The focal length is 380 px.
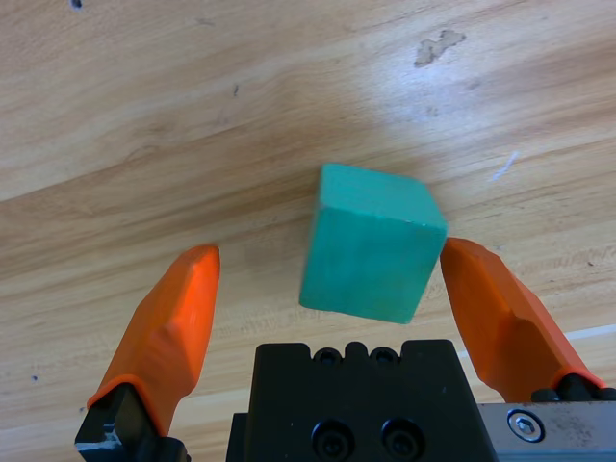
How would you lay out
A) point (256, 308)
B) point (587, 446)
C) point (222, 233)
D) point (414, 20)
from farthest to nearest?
point (256, 308)
point (222, 233)
point (414, 20)
point (587, 446)

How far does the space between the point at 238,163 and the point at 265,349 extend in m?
0.091

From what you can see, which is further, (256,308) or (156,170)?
(256,308)

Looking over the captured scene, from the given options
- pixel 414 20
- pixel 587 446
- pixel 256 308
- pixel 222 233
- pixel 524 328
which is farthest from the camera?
pixel 256 308

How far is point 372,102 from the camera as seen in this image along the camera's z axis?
0.136 meters

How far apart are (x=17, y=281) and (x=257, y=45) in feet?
0.538

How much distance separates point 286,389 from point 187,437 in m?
0.214

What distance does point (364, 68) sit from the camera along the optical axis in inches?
5.17

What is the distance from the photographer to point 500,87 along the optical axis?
0.432 feet

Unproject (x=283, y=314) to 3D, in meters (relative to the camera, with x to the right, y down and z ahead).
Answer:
(-0.012, 0.040, 0.188)

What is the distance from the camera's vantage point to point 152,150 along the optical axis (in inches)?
5.87

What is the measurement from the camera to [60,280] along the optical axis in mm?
184

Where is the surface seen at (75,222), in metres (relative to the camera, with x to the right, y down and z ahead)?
(-0.103, -0.005, 0.167)

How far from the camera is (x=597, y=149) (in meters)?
0.141

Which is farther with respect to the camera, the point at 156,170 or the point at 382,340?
the point at 382,340

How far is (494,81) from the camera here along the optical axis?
0.131 meters

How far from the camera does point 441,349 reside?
0.077m

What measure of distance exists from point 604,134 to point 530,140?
0.086 feet

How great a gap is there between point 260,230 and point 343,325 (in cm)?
6.6

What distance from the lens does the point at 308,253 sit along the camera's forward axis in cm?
12.3

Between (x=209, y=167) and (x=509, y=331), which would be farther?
(x=209, y=167)

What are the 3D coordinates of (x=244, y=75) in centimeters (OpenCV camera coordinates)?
(-2.2, -5.6, 13.4)

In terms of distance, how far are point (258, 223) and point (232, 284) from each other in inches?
1.42
